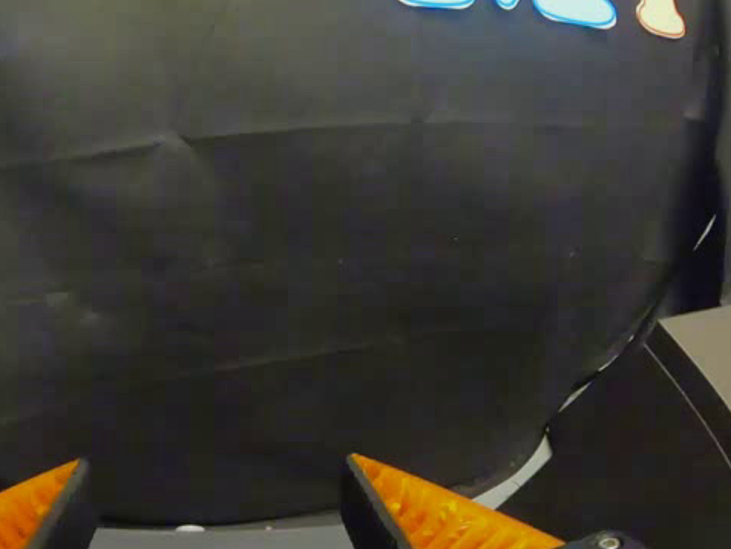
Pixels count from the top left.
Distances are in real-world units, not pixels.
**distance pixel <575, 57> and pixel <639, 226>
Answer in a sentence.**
Measured in 3D, the distance from pixel <575, 57> to pixel <639, 226> is 15.7 inches.

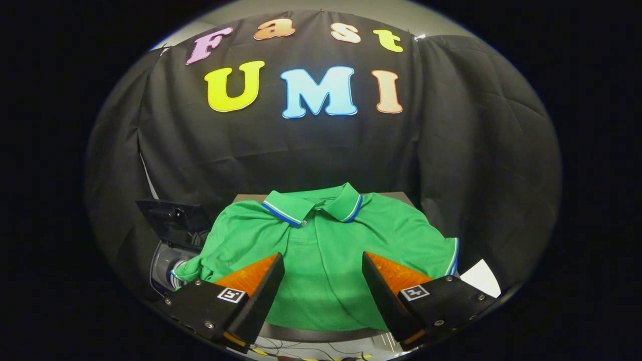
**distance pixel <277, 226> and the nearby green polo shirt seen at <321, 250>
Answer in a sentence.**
Measured in 3D, the distance from pixel <277, 226> to the nearby green polo shirt seen at <321, 250> is 3.5 inches.

